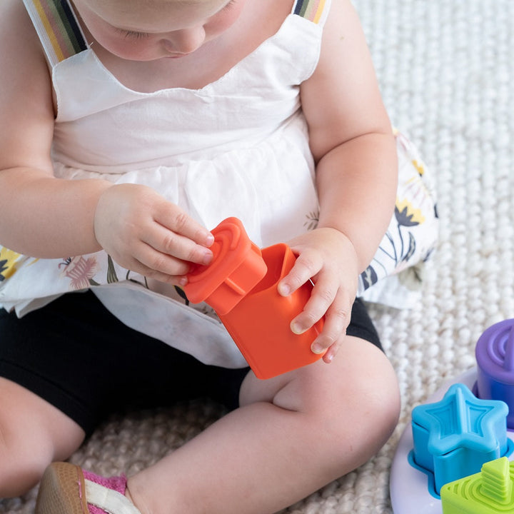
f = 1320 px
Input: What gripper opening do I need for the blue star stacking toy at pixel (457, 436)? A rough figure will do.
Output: About 68 millimetres
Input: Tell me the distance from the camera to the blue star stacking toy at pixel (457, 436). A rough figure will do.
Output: About 807 millimetres
